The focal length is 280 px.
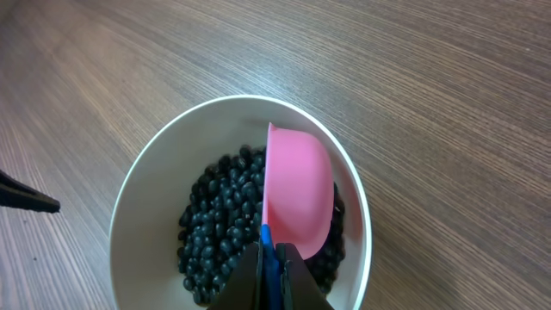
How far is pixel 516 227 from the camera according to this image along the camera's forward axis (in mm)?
192

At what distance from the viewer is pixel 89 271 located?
0.32 meters

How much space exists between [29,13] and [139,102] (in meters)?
0.43

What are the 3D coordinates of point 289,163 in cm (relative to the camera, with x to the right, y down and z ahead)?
(0.8, 0.4, 12.8)

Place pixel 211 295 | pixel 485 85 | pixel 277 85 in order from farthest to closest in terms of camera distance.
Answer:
1. pixel 277 85
2. pixel 485 85
3. pixel 211 295

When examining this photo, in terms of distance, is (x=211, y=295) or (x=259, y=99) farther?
(x=211, y=295)

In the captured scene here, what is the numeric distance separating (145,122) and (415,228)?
12.59 inches

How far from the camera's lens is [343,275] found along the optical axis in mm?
175

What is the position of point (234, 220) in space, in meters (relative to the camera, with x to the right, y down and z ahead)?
(-0.028, 0.049, 0.205)

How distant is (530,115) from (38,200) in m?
0.35

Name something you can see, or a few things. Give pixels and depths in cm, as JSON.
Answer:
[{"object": "pink scoop", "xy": [299, 197], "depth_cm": 12.3}, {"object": "bowl", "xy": [154, 189], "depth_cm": 21.2}, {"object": "beans", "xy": [214, 228], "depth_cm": 21.0}]

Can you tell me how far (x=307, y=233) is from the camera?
0.12m

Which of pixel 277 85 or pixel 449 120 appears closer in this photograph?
pixel 449 120

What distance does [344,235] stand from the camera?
7.26 inches

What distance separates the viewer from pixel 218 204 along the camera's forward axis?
0.710 feet

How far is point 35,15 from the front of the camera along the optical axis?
0.55m

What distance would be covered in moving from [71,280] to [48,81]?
0.34m

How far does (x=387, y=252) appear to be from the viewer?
0.22m
